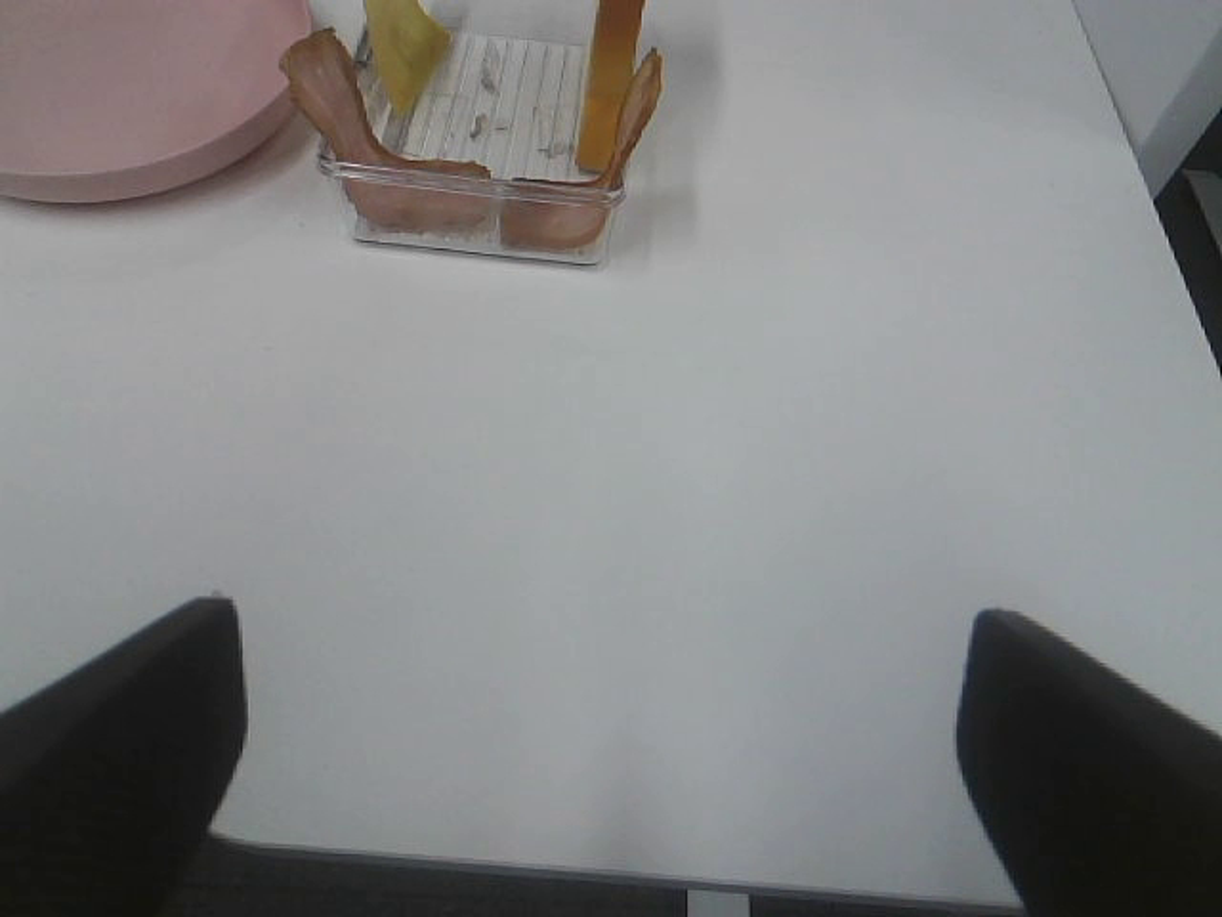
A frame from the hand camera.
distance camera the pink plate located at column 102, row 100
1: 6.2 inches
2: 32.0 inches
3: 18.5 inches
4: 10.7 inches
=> 3
